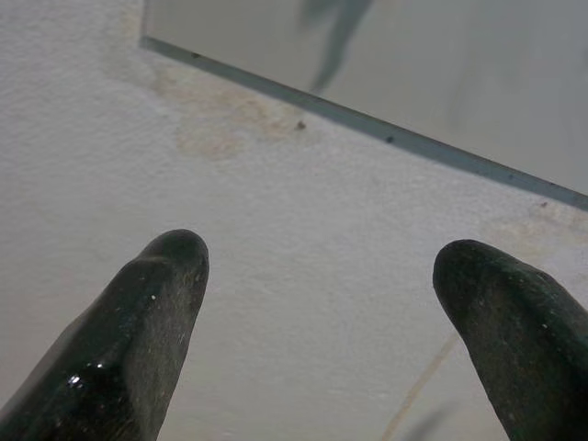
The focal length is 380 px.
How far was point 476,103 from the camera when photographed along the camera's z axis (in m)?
0.191

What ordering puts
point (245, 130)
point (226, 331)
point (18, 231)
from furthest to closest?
point (226, 331), point (18, 231), point (245, 130)

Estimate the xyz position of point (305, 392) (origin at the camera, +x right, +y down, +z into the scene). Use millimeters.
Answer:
(7, 138, 297)

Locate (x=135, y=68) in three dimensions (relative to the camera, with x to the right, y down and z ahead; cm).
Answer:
(-7.7, -7.2, 17.7)

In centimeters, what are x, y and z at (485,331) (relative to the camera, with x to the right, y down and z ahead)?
(4.1, 2.4, 8.0)

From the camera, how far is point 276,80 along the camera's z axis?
183 millimetres

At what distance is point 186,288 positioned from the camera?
0.082 metres

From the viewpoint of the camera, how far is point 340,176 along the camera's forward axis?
20.9 cm

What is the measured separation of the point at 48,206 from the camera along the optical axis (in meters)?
0.209

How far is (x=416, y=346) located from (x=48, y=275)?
256mm

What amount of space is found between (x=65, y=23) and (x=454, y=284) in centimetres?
19.2

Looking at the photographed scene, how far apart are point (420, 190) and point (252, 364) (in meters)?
0.174

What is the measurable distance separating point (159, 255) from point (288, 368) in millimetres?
230

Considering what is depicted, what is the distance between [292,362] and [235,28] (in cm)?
22.4

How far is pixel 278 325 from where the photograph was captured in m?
0.262

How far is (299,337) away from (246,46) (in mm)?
192

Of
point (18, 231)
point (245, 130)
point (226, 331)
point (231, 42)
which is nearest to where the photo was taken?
point (231, 42)

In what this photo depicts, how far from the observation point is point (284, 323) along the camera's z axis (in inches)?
10.27

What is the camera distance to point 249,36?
0.566ft

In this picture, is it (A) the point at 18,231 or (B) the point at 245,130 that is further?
(A) the point at 18,231

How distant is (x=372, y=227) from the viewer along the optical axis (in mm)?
227

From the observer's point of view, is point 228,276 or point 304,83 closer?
point 304,83

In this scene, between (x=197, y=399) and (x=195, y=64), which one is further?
(x=197, y=399)
